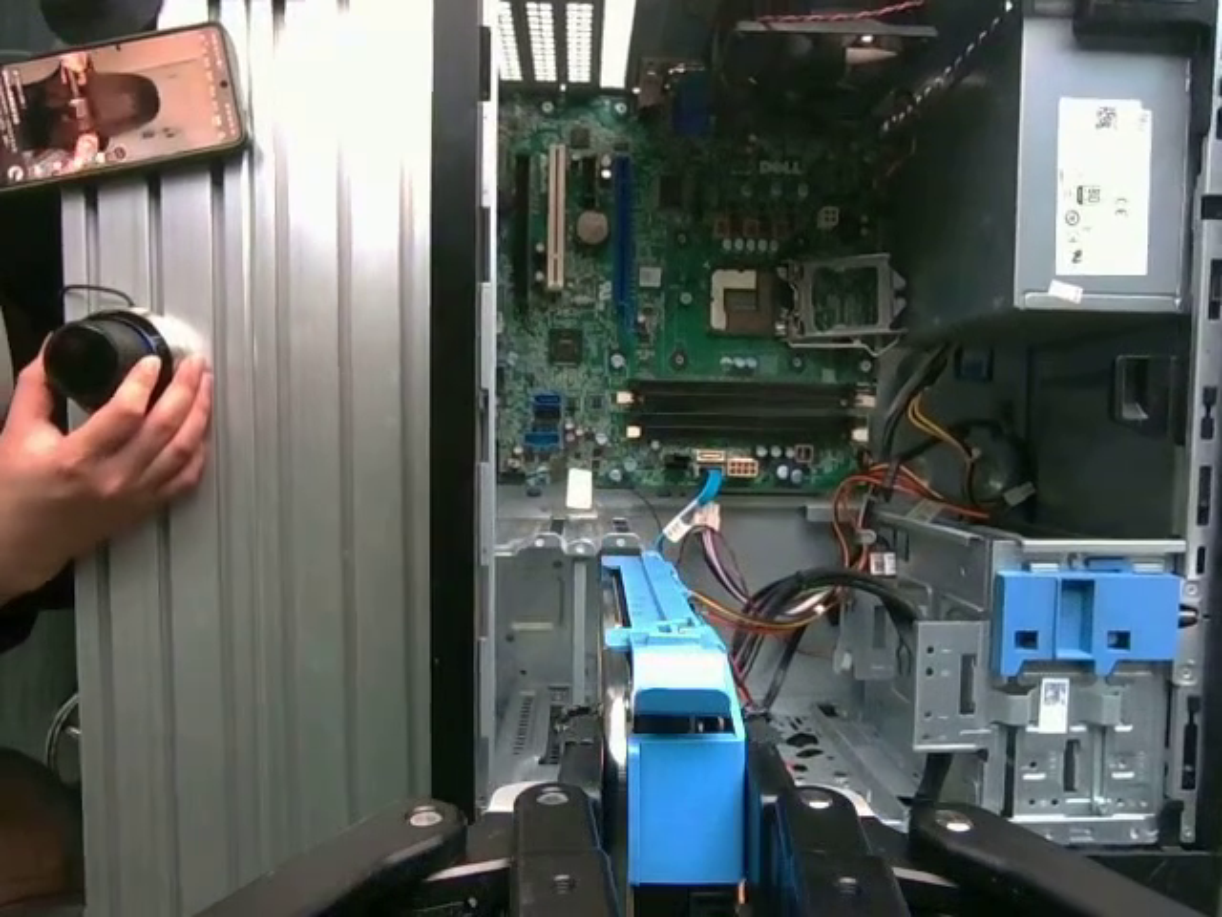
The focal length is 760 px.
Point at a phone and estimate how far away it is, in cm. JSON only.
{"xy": [119, 106], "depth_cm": 46.1}
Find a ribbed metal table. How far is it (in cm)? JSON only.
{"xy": [287, 574], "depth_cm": 49.0}
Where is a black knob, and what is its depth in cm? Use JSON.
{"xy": [105, 358], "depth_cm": 43.3}
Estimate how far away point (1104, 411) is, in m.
0.41
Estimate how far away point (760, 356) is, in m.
0.48
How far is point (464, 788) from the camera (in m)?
0.32
